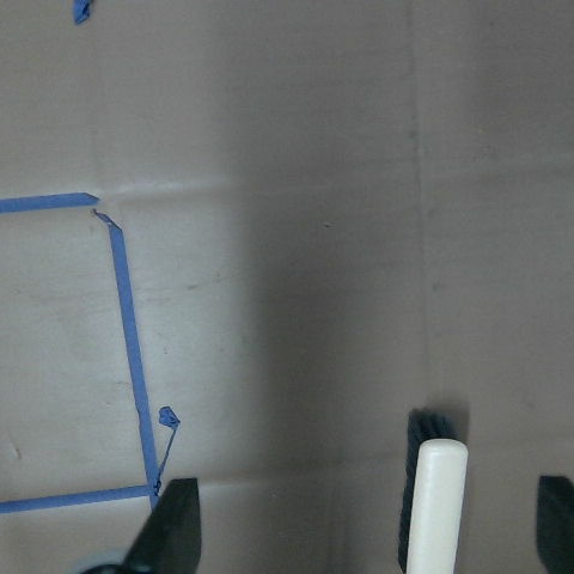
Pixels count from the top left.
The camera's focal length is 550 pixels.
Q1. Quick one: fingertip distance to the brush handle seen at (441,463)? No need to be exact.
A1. 28 cm

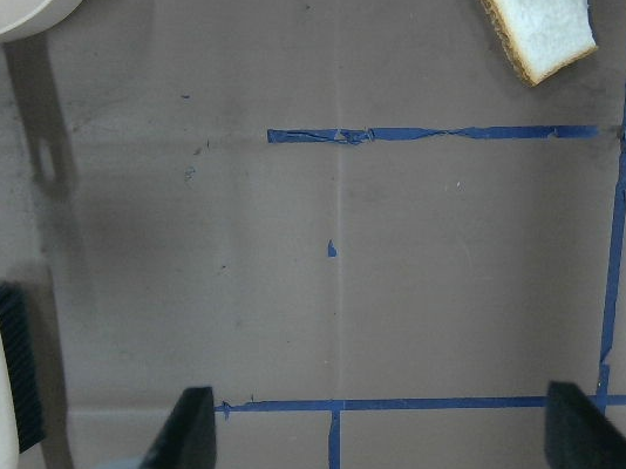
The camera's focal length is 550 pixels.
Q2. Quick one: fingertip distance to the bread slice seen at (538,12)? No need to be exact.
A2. 35 cm

